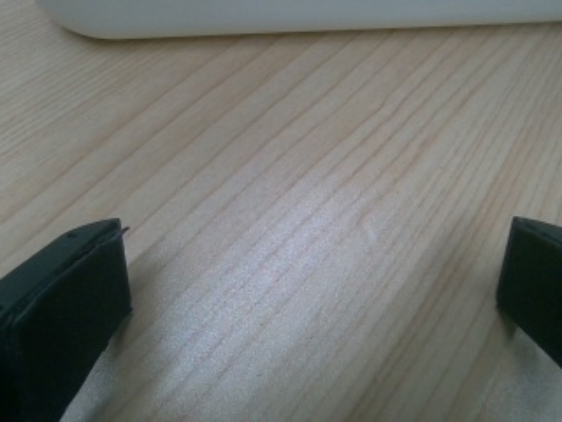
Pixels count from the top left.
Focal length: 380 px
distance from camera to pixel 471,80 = 13.2 centimeters
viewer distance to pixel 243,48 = 13.7 centimeters
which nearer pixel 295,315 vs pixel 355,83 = Pixel 295,315
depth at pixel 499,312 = 9.8 centimeters
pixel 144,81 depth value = 12.9 centimeters
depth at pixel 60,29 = 14.1 centimeters
